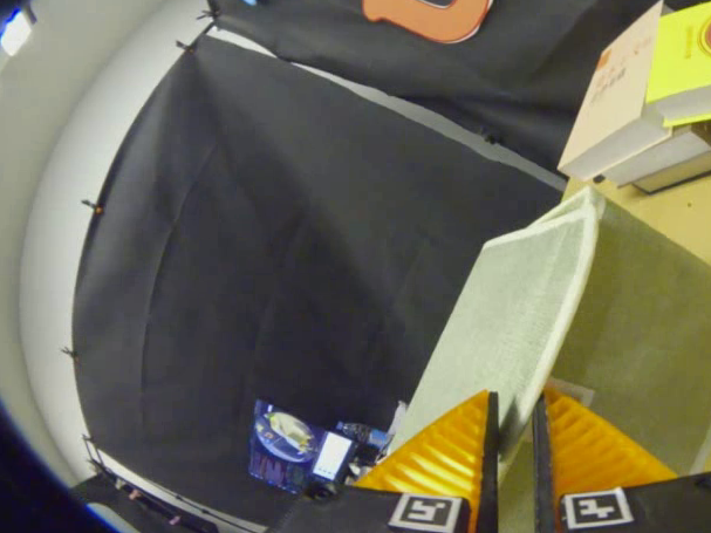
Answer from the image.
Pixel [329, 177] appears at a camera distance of 44 in.
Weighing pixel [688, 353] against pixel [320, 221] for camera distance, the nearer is pixel [688, 353].
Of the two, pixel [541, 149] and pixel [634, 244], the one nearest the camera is pixel [634, 244].
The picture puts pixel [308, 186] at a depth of 45 in.
